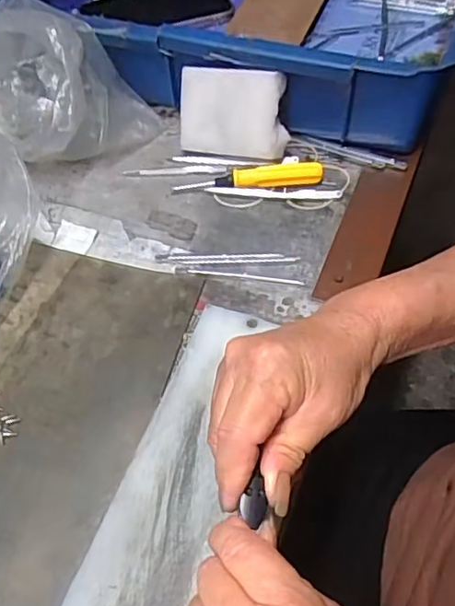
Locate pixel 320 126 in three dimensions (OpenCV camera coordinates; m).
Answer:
(0.073, -0.137, 0.486)

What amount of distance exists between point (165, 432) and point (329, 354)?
0.401 feet

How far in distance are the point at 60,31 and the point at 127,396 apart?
0.863ft

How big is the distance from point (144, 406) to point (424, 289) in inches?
6.97

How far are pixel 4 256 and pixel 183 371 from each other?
14.9 centimetres

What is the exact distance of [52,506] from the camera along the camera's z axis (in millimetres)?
317

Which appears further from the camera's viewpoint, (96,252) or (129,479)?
(96,252)

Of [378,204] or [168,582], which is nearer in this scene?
[168,582]

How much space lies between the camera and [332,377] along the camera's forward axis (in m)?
0.262

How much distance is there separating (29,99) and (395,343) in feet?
1.099

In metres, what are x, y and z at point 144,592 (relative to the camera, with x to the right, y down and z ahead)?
(-0.044, 0.153, 0.281)

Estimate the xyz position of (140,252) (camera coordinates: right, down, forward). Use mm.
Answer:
(-66, -35, 436)

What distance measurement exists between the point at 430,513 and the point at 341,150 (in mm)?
287

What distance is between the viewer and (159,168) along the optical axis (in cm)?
48.9

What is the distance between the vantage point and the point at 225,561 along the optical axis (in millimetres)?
224

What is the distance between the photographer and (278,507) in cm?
24.9

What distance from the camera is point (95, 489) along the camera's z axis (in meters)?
0.322

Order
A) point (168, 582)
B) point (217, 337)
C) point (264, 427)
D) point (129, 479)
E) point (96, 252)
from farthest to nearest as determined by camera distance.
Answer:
point (96, 252)
point (217, 337)
point (129, 479)
point (168, 582)
point (264, 427)

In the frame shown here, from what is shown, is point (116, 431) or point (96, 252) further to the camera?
point (96, 252)

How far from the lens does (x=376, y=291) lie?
1.004 feet

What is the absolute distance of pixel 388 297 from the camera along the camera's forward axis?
0.987 ft

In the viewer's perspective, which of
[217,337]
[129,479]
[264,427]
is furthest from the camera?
[217,337]

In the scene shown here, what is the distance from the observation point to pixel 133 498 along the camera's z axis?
0.311 m
